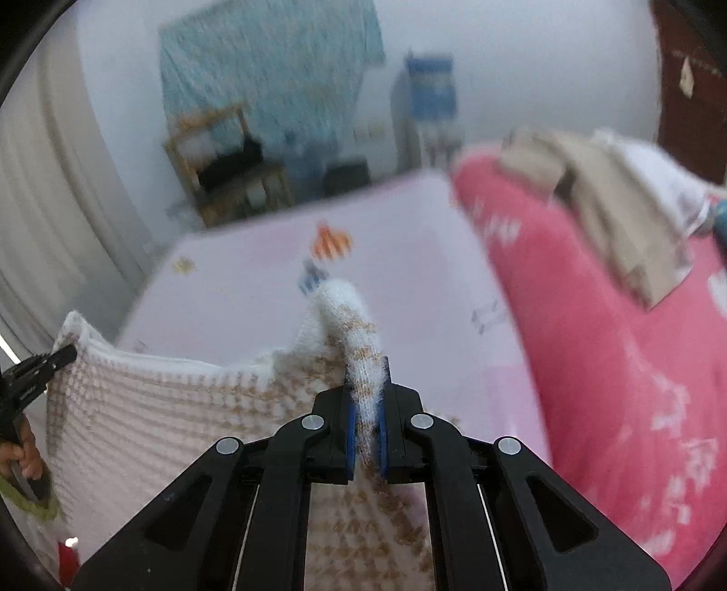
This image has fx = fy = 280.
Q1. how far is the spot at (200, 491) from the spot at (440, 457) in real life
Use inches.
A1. They're about 2.4in apart.

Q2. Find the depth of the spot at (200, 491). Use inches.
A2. I'd say 1.9in.

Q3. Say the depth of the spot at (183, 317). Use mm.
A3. Roughly 328mm.

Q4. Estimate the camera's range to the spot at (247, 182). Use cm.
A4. I'd estimate 90.3cm.

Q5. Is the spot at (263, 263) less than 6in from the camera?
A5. no

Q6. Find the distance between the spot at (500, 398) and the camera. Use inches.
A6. Estimated at 6.9in.

